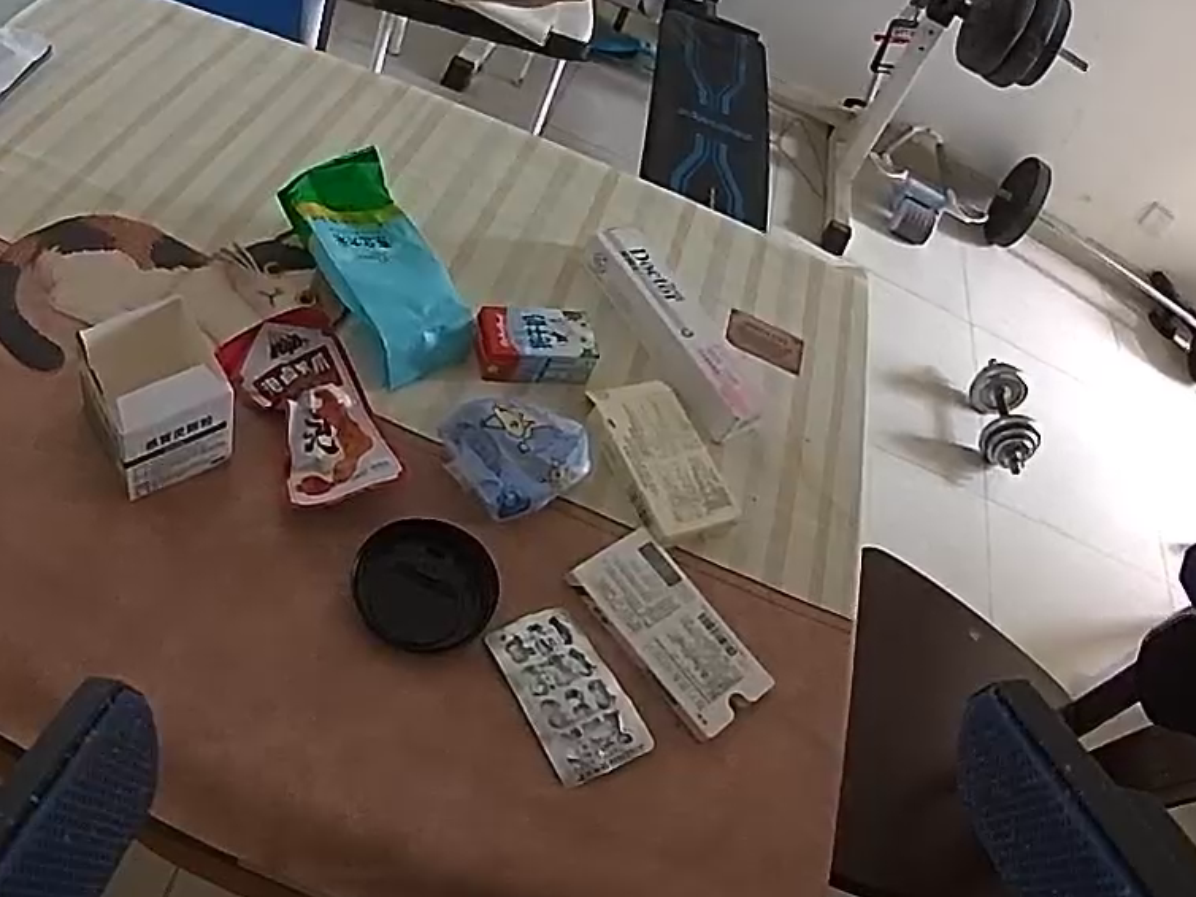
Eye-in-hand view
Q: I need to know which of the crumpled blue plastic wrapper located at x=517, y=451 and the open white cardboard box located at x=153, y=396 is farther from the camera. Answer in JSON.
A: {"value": "crumpled blue plastic wrapper"}
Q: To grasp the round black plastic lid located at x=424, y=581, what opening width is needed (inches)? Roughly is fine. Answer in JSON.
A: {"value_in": 4}
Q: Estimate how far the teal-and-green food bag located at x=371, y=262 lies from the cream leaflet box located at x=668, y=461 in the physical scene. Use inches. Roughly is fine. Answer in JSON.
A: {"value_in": 10}
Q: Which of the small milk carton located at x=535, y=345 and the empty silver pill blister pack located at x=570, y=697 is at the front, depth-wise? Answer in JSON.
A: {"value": "empty silver pill blister pack"}
